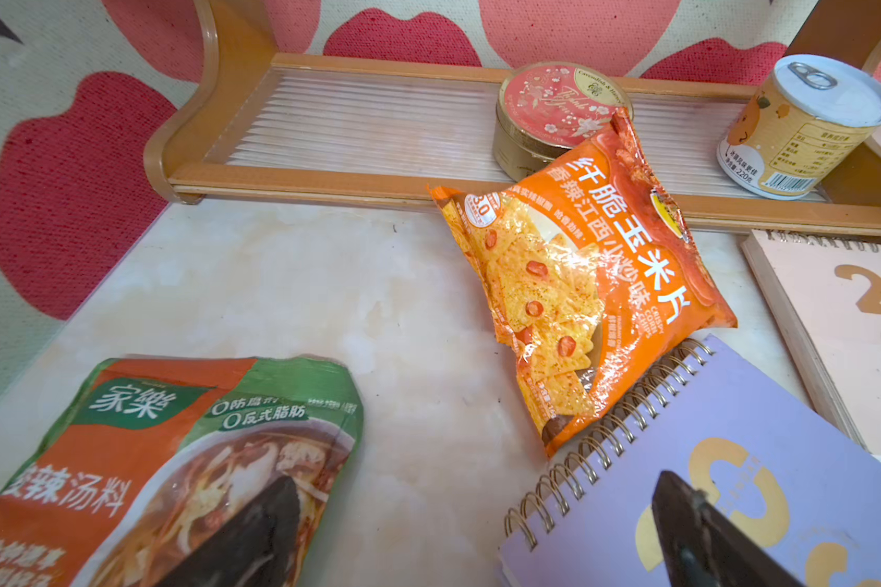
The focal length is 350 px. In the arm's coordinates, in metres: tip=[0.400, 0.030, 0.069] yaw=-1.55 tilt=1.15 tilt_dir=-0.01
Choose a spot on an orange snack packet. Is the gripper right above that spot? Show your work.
Orange snack packet: at (579, 247)
Going straight down, the gripper lands at: (463, 522)
Gap right in the picture ≈ 0.050 m
Gap up in the picture ≈ 0.093 m
Picture right, in the arm's axes = (cos(yaw), sin(yaw)) = (cos(-1.55), sin(-1.55)) = (0.021, -1.000)
Picture up, in the arm's axes = (-sin(yaw), cos(yaw)) = (1.000, 0.021)
Move = gap right · picture right + gap up · picture up = 0.050 · (0.021, -1.000) + 0.093 · (1.000, 0.021) = (0.094, -0.048) m
New position = tip + move = (0.400, 0.030) + (0.094, -0.048) = (0.494, -0.018) m
Distance to move = √(0.094² + (-0.048)²) = 0.106 m
Lined up (within 0.02 m)? 0.106 ≥ 0.02, so no
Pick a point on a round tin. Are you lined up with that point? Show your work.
Round tin: at (819, 106)
Going straight down, the gripper lands at: (463, 522)
Gap right in the picture ≈ 0.225 m
Gap up in the picture ≈ 0.205 m
Picture right, in the arm's axes = (cos(yaw), sin(yaw)) = (cos(-1.55), sin(-1.55)) = (0.021, -1.000)
Picture up, in the arm's axes = (-sin(yaw), cos(yaw)) = (1.000, 0.021)
Move = gap right · picture right + gap up · picture up = 0.225 · (0.021, -1.000) + 0.205 · (1.000, 0.021) = (0.210, -0.221) m
New position = tip + move = (0.400, 0.030) + (0.210, -0.221) = (0.610, -0.191) m
Distance to move = √(0.210² + (-0.221)²) = 0.305 m
Lined up (within 0.02 m)? 0.305 ≥ 0.02, so no
